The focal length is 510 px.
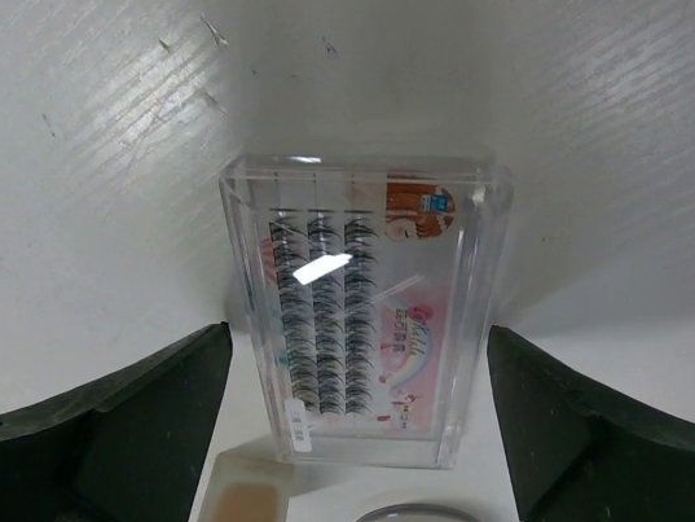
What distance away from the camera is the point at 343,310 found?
14.7cm

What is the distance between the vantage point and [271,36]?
102 mm

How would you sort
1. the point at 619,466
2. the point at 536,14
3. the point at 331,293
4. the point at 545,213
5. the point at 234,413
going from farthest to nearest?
the point at 234,413, the point at 331,293, the point at 545,213, the point at 536,14, the point at 619,466

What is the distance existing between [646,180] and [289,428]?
0.140 m

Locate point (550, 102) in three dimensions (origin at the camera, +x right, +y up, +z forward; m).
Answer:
(0.043, 0.033, 0.106)

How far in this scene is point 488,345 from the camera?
0.148 m

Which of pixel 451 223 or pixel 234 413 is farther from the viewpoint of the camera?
pixel 234 413

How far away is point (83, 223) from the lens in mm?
135

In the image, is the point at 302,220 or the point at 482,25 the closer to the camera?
the point at 482,25

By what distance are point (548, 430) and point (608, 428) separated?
0.87 inches

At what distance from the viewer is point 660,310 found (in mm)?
138

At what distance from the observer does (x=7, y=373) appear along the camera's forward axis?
177 mm

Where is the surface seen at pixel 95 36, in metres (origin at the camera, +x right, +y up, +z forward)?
(-0.051, 0.045, 0.105)

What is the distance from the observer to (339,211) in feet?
0.414

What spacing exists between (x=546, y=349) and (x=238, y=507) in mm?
126

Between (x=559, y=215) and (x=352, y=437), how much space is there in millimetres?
112

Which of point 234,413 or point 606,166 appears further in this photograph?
point 234,413

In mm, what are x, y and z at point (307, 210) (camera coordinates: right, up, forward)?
(-10, 12, 127)

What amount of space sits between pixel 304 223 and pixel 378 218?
0.019m

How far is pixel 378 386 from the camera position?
167 mm

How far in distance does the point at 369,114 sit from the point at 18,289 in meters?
0.115

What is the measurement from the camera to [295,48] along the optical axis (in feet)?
0.339

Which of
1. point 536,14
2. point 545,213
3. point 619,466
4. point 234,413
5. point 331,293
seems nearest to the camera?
point 619,466
